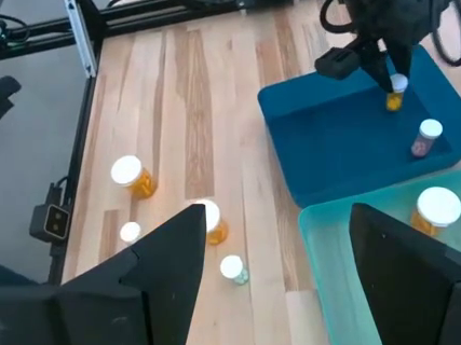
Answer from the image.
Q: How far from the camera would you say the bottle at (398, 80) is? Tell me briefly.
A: The bottle at (398, 80) sits 48.4 centimeters from the camera.
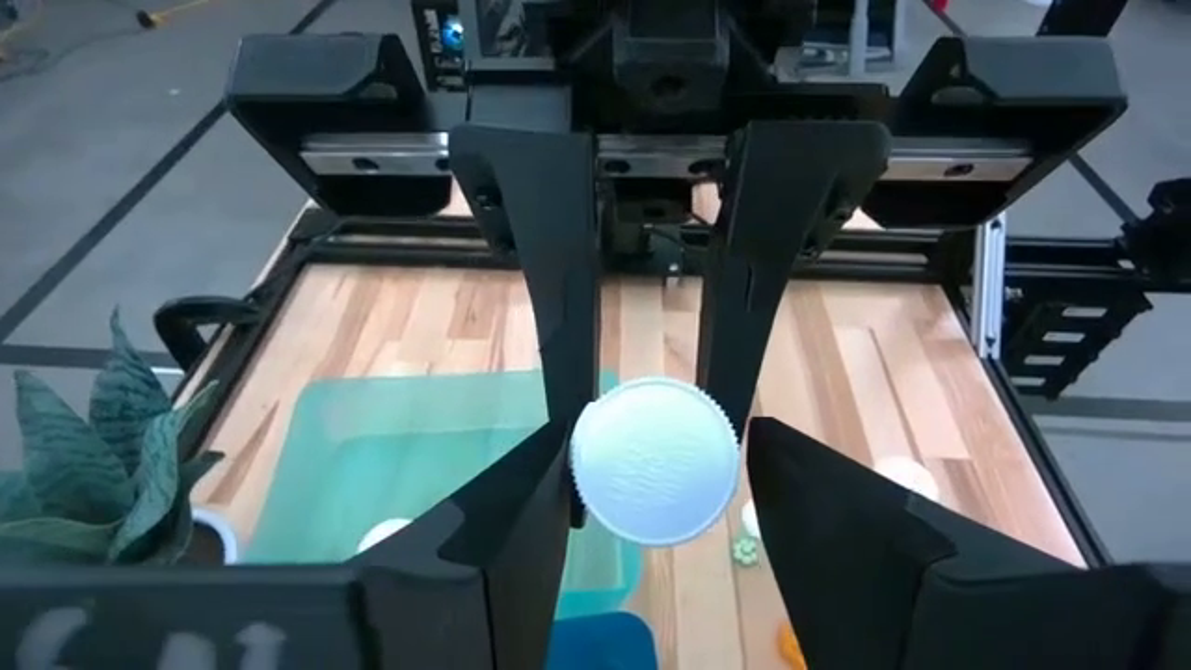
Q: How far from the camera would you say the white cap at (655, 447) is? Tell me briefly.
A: The white cap at (655, 447) sits 9.6 centimeters from the camera.
